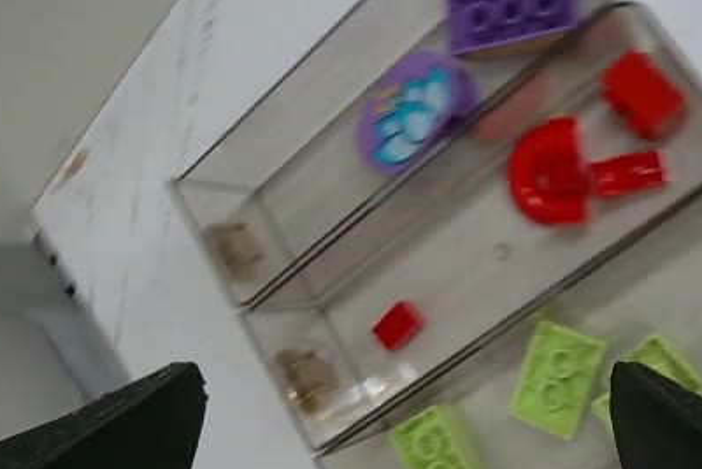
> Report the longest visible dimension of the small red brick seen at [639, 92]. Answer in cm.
3.9 cm
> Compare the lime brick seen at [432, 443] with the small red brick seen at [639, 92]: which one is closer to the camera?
the small red brick
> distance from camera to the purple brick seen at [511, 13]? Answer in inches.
12.6 in
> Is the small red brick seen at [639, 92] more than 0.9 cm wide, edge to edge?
yes
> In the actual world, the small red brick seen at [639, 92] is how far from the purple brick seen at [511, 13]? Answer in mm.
78 mm
